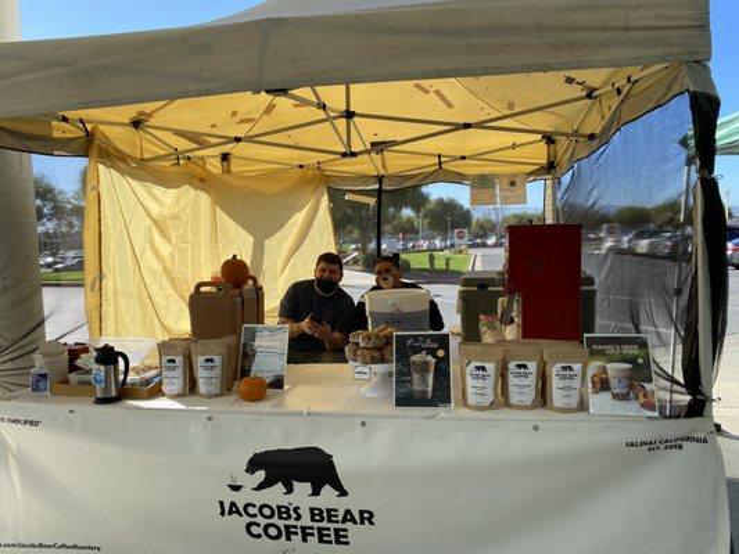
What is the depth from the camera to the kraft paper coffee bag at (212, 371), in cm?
198.5
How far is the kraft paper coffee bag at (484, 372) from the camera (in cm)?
178.1
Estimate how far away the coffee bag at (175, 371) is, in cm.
200.0
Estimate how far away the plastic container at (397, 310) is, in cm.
224.0
